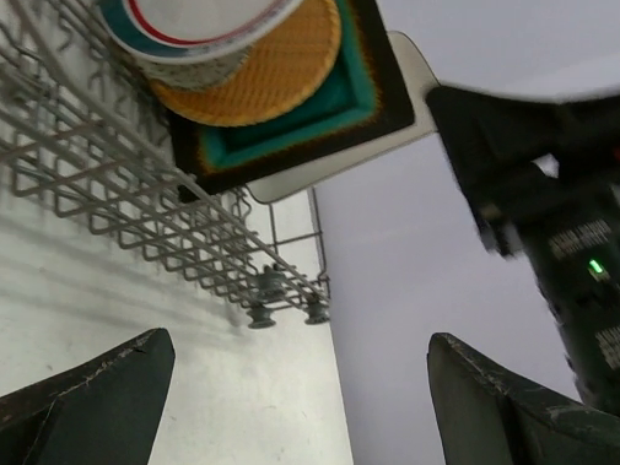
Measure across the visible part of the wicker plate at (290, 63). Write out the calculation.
True size ~ 15.3 cm
Edge pixels: (183, 116), (341, 28)
Size in pixels = sqrt((341 - 183)**2 + (116 - 28)**2) = 181 px
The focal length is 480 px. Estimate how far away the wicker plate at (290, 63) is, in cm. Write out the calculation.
Distance = focal length * true size / size in pixels = 480 * 15.3 / 181 = 40.6 cm
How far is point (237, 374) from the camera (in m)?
0.48
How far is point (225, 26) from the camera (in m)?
0.35
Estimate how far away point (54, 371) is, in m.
0.26
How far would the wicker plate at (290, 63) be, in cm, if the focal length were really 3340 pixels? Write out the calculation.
Distance = focal length * true size / size in pixels = 3340 * 15.3 / 181 = 282.3 cm
